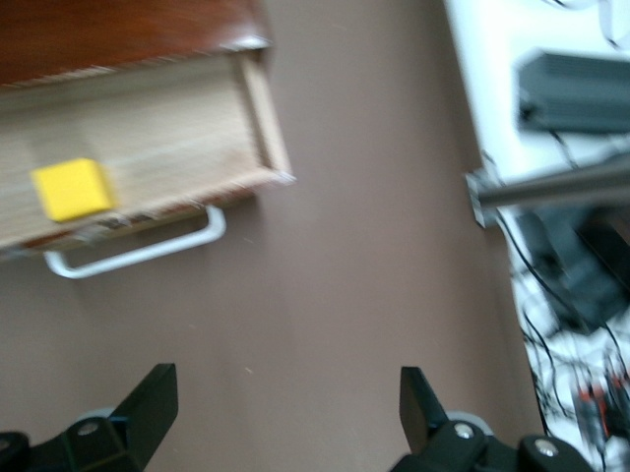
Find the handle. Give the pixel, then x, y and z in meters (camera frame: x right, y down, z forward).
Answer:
[138, 254], at (-0.189, 0.018, 0.400)

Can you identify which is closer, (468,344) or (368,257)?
(368,257)

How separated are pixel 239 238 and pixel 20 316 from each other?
0.299m

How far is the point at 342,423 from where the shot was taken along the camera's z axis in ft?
1.934

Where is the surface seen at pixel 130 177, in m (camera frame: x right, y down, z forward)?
(-0.201, -0.065, 0.408)

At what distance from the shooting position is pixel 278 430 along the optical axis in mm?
567

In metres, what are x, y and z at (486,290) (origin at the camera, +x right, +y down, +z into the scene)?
(0.289, 0.091, 0.647)

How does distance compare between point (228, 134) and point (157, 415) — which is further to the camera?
point (228, 134)

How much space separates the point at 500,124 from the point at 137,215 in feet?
1.781

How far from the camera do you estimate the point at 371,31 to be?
0.600 m

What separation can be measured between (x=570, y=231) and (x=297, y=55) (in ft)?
1.672

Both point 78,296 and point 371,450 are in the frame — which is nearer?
point 78,296

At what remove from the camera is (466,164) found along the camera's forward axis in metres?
0.638

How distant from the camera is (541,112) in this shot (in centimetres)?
60.7

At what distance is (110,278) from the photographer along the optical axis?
20.30 inches

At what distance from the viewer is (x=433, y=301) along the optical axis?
0.625m

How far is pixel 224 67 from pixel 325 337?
397 millimetres

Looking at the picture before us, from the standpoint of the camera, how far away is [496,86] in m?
0.597

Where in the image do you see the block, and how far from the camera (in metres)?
(70, 188), 0.348 metres
